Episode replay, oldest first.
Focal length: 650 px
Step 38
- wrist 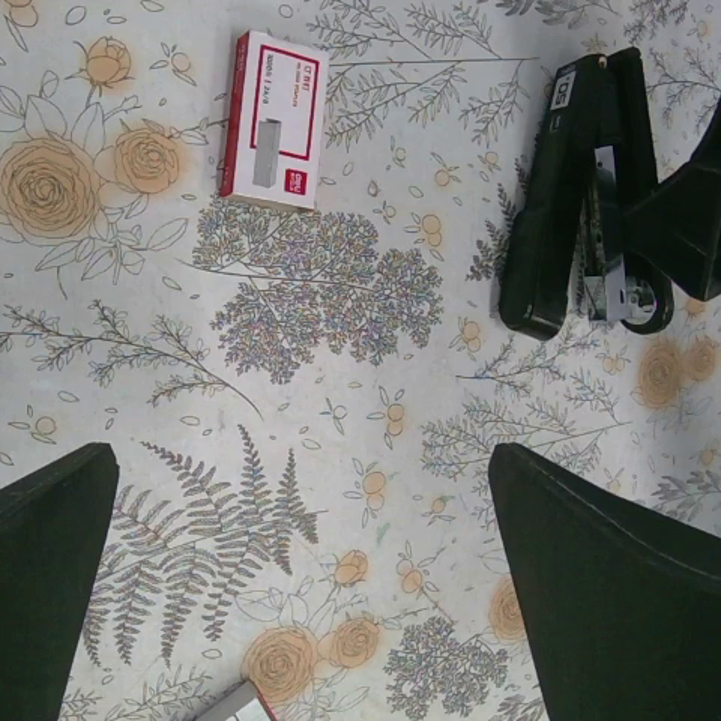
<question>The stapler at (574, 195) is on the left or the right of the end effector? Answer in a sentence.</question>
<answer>That's right.</answer>
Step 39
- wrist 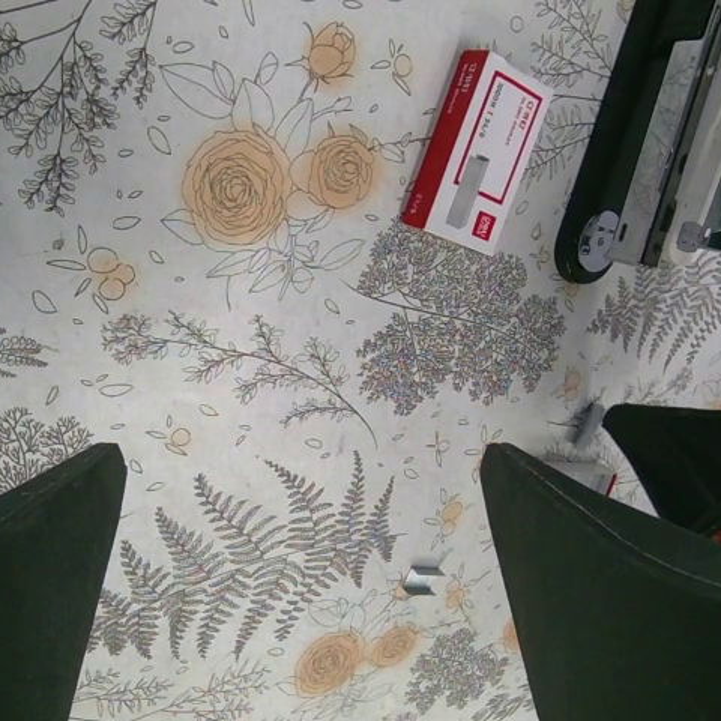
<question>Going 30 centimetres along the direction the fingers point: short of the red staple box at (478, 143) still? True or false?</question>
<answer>false</answer>
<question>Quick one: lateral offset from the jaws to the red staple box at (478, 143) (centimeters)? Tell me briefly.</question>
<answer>6.3 centimetres to the right or so.</answer>
